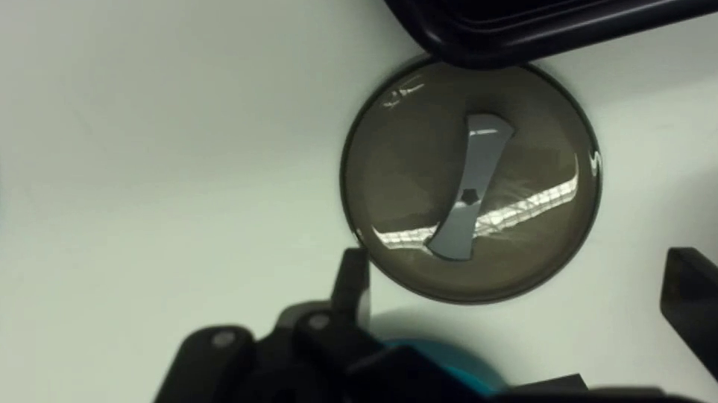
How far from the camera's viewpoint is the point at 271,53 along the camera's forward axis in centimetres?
23.5

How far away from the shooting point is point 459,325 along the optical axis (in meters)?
0.26

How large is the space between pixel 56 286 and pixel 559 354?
0.25 m

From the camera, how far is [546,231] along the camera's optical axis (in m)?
0.24

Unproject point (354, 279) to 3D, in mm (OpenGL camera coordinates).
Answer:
(-1, -19, -136)

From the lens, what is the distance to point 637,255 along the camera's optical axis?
23.7 centimetres

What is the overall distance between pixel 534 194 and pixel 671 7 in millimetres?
90

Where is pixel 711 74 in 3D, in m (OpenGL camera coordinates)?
(0.143, 0.052, -0.210)

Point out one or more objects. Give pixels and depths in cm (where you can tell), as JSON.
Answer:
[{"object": "grey handle", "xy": [478, 171], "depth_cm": 22.8}, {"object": "smoked-glass lid", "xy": [449, 176]}]

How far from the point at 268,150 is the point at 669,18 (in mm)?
167

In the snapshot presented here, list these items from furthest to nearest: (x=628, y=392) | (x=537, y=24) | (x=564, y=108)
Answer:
(x=564, y=108) > (x=537, y=24) > (x=628, y=392)

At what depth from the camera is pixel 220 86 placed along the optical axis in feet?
0.80

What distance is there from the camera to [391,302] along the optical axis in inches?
10.30

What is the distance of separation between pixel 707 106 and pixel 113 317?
29.2cm

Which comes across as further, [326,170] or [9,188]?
[9,188]

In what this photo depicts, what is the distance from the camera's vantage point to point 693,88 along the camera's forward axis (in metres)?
0.21

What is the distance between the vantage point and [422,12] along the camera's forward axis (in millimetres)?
192

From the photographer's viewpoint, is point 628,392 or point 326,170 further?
point 326,170
